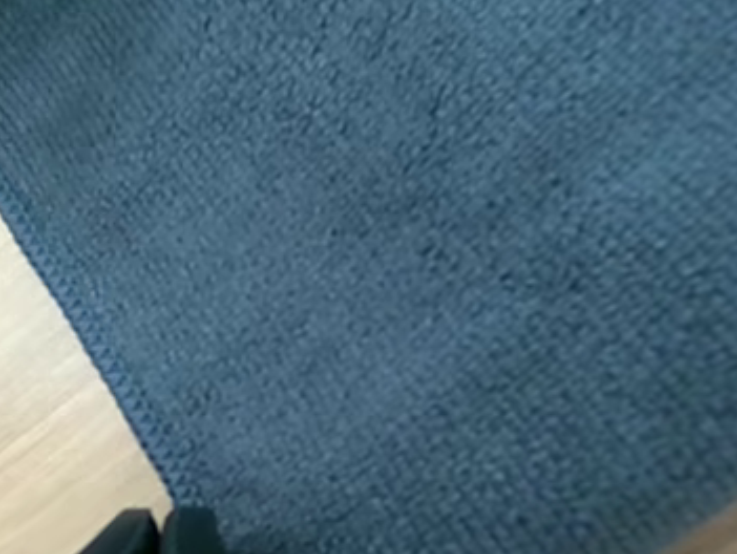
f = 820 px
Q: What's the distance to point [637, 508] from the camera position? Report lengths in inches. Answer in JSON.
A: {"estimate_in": 4.1}
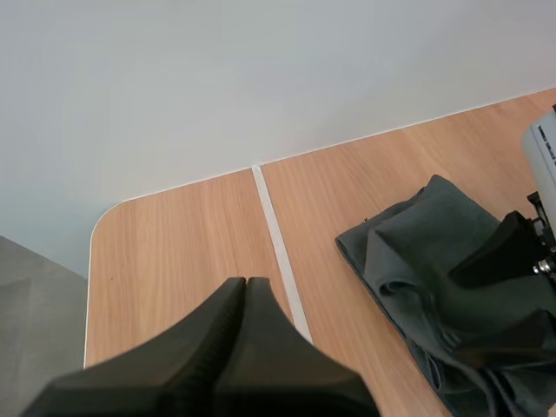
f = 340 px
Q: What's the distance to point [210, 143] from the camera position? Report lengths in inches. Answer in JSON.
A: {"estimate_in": 15.1}
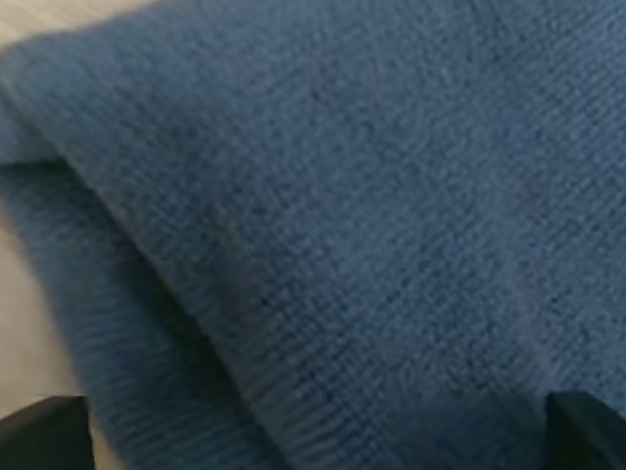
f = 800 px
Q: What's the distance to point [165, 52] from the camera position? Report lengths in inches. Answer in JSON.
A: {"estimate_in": 4.5}
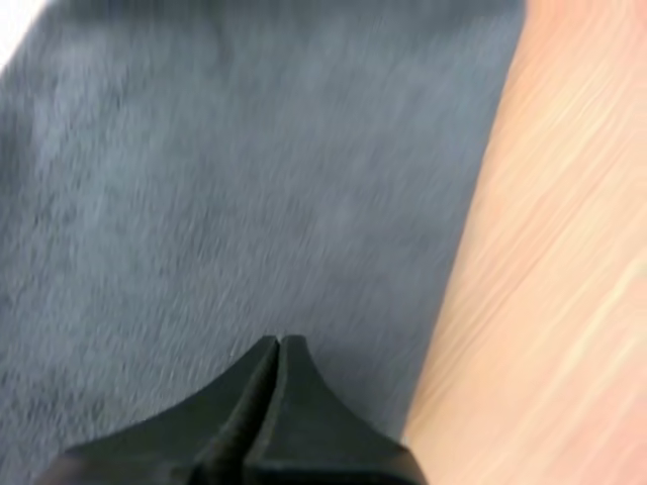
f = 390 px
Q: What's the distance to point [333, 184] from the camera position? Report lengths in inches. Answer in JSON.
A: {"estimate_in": 6.0}
